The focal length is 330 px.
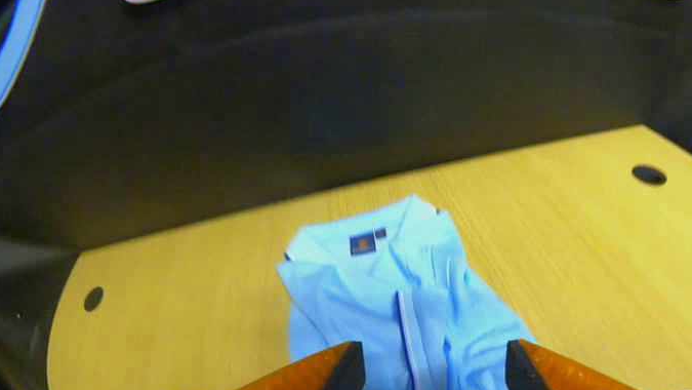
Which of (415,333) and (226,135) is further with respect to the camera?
(226,135)

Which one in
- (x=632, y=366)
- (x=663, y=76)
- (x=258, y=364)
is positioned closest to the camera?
(x=632, y=366)

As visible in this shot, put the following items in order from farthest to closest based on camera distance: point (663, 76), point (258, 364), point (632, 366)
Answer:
point (663, 76), point (258, 364), point (632, 366)

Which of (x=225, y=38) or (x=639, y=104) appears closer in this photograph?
(x=225, y=38)

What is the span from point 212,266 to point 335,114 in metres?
0.258

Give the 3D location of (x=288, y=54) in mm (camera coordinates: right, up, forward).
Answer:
(-62, 147, 283)

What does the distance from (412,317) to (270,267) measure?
192 mm

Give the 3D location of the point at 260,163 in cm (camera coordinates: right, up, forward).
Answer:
(-10.4, 4.2, 38.7)

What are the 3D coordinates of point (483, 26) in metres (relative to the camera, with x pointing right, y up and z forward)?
(0.123, 0.192, 0.264)

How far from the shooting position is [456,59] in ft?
0.959

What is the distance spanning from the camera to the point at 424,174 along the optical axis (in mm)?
425

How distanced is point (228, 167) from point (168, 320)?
0.729ft

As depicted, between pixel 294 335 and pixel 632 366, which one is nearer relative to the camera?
pixel 632 366

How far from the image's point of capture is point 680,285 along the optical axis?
6.81 inches

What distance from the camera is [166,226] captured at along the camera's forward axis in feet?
1.515

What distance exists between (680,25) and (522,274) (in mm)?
507

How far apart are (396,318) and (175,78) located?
0.324 metres

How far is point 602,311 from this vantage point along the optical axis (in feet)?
0.644

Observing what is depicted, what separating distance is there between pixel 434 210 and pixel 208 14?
0.330 m

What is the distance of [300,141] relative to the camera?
0.367 m

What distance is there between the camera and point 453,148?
1.298 ft

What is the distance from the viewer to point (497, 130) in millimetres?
379

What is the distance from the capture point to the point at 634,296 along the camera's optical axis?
192 mm
